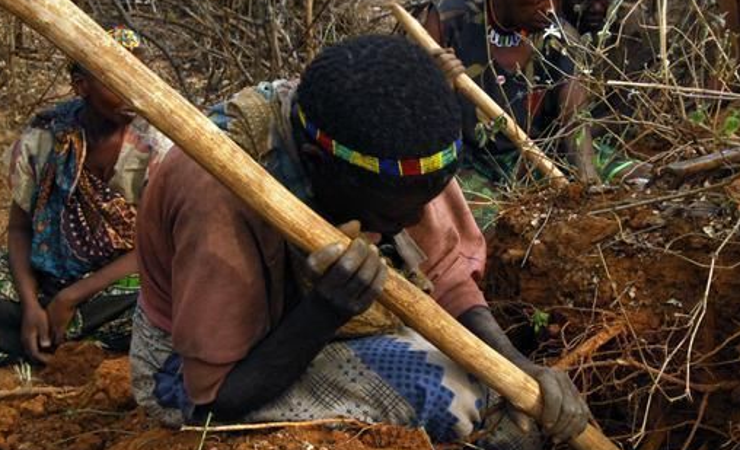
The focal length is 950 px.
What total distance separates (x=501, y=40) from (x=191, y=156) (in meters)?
2.99

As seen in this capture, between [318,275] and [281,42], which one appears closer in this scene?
[318,275]

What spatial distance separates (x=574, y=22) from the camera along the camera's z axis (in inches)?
198

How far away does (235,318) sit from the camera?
2.04m

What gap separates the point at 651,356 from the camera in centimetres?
260

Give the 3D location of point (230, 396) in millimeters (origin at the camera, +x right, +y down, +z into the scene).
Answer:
(-309, 382, 2137)

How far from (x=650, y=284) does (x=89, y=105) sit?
2156 mm

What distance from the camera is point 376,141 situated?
5.97 feet

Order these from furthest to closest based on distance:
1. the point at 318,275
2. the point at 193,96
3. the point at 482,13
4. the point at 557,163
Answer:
the point at 193,96 > the point at 482,13 > the point at 557,163 > the point at 318,275

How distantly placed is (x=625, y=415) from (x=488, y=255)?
698 mm

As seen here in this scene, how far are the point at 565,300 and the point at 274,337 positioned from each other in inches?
41.4

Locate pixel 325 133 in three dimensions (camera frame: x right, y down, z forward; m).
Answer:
(-0.09, -0.18, 1.88)

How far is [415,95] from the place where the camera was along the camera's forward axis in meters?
1.83

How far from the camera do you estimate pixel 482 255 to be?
266cm

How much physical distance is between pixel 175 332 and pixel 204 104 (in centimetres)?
342

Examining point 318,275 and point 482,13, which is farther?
point 482,13

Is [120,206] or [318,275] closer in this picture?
[318,275]

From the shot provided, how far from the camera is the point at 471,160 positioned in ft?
14.5

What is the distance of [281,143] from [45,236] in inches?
80.6

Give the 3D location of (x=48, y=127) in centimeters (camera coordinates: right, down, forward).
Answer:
(-122, -37, 367)

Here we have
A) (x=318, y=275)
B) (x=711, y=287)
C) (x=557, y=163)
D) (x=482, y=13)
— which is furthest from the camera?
(x=482, y=13)

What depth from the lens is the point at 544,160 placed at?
330 cm

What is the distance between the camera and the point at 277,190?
5.89ft
